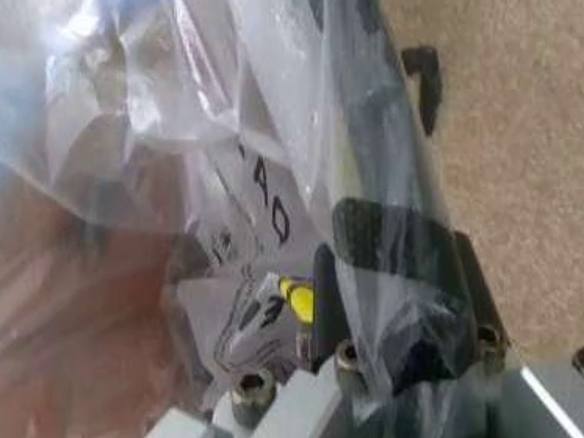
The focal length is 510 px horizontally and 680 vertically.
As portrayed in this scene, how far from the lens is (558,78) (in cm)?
37.9

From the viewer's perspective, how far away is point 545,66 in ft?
1.268

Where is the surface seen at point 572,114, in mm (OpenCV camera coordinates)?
(212, -59, 369)

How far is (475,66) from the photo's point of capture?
1.395ft

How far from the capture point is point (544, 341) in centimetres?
36.3

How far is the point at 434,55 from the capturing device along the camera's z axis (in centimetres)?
45.1

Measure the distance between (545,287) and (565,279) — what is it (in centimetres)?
1.5

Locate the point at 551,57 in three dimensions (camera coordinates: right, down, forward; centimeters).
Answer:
(20.4, -9.5, 38.4)

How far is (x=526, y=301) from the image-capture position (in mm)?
375

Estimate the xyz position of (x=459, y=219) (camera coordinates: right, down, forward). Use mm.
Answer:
(141, 0, 419)

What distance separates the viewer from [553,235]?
1.211 ft

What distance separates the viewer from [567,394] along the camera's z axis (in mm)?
76

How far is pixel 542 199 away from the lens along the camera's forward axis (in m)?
0.377
